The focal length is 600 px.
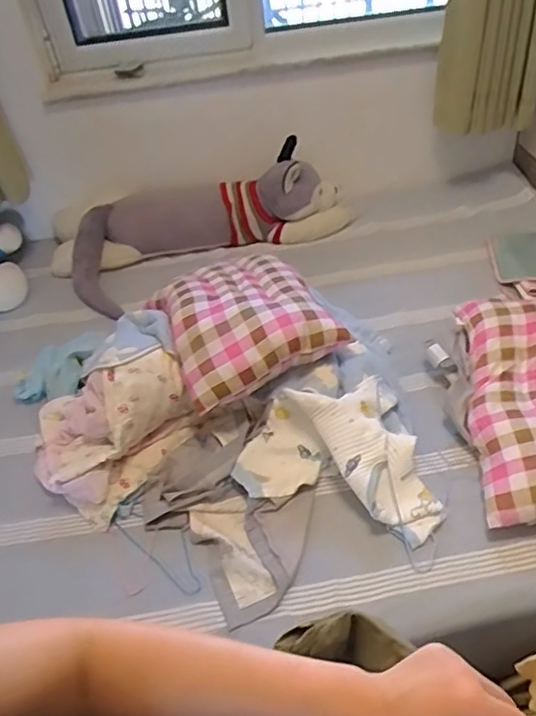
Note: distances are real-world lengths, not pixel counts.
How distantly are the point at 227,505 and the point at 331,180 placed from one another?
44.12 inches

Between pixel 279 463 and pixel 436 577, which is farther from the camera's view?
pixel 279 463

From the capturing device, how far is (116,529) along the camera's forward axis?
1209 mm

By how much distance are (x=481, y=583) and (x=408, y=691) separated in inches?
28.15

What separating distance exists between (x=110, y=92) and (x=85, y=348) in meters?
0.86

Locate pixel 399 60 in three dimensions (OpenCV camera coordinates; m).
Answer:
(0.406, -0.916, 1.846)

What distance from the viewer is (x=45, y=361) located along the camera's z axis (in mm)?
1537

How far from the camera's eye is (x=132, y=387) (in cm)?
125.1

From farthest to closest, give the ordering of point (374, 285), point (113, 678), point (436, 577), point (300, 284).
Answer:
1. point (374, 285)
2. point (300, 284)
3. point (436, 577)
4. point (113, 678)

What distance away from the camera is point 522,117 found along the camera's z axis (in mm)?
1774

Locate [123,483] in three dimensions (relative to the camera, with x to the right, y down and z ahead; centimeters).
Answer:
(-29.1, 25.4, 122.1)

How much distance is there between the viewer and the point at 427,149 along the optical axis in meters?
1.97

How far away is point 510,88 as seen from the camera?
1.70 meters

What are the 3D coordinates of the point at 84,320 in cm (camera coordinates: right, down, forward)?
(-51.9, -10.6, 173.1)

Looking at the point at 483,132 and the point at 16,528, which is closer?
the point at 16,528

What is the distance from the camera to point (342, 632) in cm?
55.1

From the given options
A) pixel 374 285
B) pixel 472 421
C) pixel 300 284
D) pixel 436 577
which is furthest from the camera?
pixel 374 285

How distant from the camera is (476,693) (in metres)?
0.41

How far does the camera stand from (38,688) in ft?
1.24

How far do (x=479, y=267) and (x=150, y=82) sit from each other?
3.770 feet

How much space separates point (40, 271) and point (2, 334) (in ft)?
0.89

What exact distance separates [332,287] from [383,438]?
691 mm

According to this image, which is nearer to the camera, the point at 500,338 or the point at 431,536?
the point at 431,536
